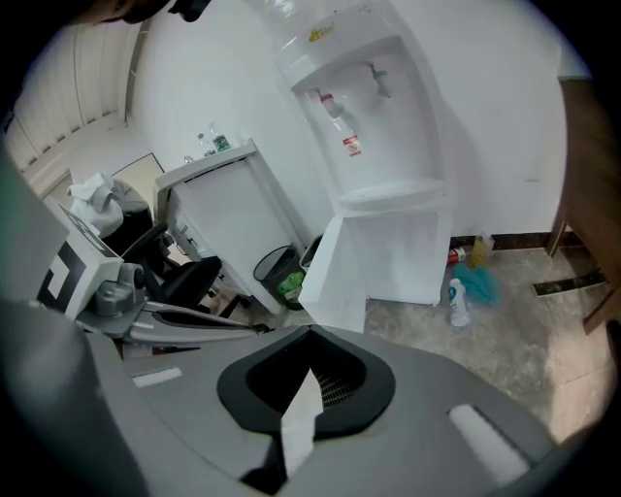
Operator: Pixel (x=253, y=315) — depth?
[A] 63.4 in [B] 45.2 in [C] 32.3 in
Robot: C
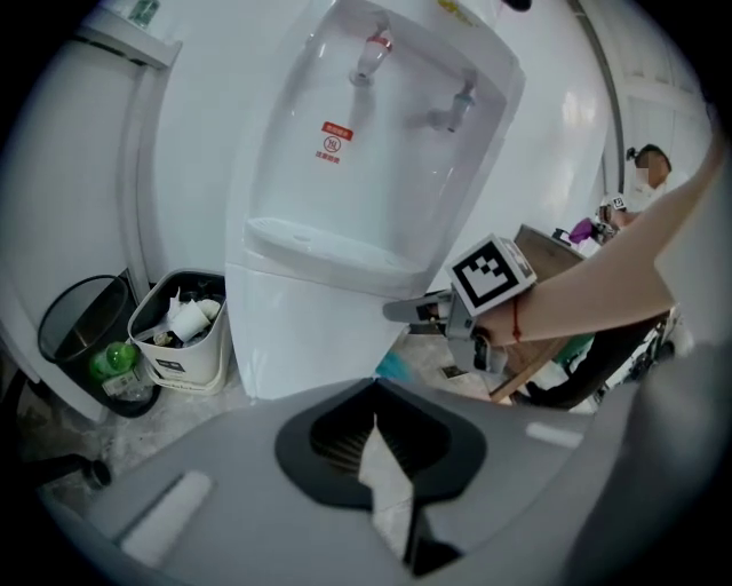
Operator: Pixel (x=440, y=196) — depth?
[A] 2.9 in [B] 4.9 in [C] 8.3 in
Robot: C
